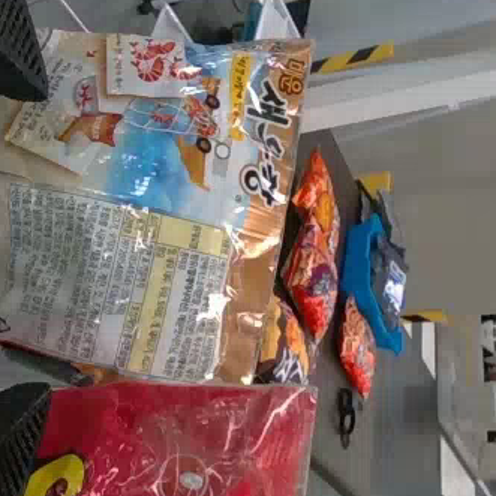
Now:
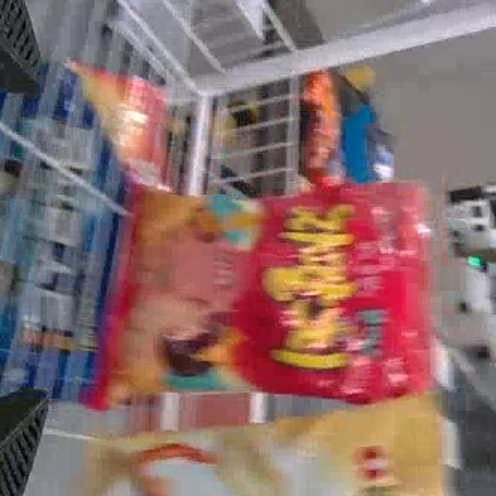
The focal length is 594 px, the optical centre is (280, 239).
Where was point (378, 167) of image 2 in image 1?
[388, 286]
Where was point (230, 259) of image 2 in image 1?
out of view
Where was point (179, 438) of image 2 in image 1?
out of view
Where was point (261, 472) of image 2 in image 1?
out of view
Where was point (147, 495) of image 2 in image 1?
out of view
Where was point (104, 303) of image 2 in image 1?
out of view
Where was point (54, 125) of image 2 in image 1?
out of view
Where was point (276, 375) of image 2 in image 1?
out of view
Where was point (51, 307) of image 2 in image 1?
out of view
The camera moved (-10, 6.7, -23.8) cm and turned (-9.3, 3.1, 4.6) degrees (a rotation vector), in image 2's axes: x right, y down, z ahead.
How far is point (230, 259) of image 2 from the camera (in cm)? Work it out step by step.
Match in image 1: out of view, so can't triangulate
Estimated depth ≈ 39.4 cm
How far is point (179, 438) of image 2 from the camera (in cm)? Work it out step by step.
Match in image 1: out of view, so can't triangulate
Estimated depth ≈ 35.4 cm
